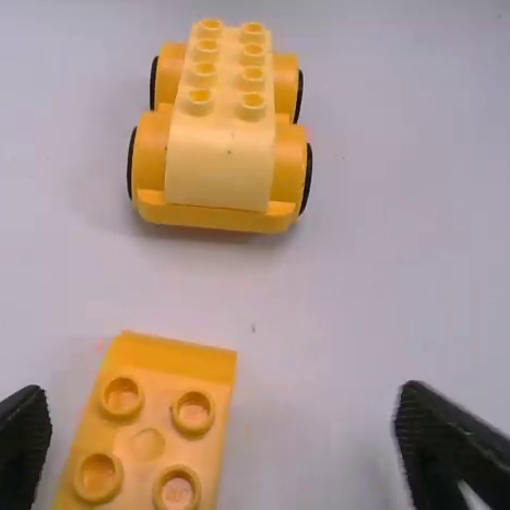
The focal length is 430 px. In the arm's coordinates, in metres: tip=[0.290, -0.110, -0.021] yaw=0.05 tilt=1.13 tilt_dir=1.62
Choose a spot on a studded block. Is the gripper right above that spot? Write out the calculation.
Studded block: at (147, 433)
Where the gripper would land: (220, 408)
Gap right in the image: about -0.016 m
Gap up in the image: about -0.005 m
Image right, in the arm's axes = (cos(yaw), sin(yaw)) = (cos(0.05), sin(0.05)) = (0.999, 0.050)
Image up, in the arm's axes = (-sin(yaw), cos(yaw)) = (-0.050, 0.999)
Move = gap right * image right + gap up * image up = -0.016 * (0.999, 0.050) + (-0.005) * (-0.050, 0.999) = (-0.016, -0.006) m
Goal = tip + move = (0.290, -0.110) + (-0.016, -0.006) = (0.274, -0.116) m
Length of the move = sqrt((-0.016)^2 + (-0.006)^2) = 0.017 m
Lined up (within 0.02 m)? 0.017 < 0.02, so yes
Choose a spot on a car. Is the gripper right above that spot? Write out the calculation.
Car: at (222, 149)
Where the gripper would land: (220, 408)
Gap right in the image: about 0.001 m
Gap up in the image: about 0.071 m
Image right, in the arm's axes = (cos(yaw), sin(yaw)) = (cos(0.05), sin(0.05)) = (0.999, 0.050)
Image up, in the arm's axes = (-sin(yaw), cos(yaw)) = (-0.050, 0.999)
Move = gap right * image right + gap up * image up = 0.001 * (0.999, 0.050) + 0.071 * (-0.050, 0.999) = (-0.003, 0.071) m
Goal = tip + move = (0.290, -0.110) + (-0.003, 0.071) = (0.287, -0.039) m
Length of the move = sqrt((-0.003)^2 + 0.071^2) = 0.071 m
Lined up (within 0.02 m)? 0.071 >= 0.02, so no
